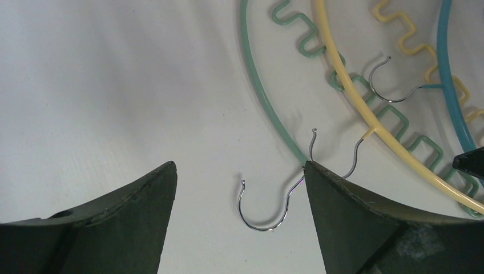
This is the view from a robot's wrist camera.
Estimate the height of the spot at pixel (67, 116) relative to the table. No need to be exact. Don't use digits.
zero millimetres
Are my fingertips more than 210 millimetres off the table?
no
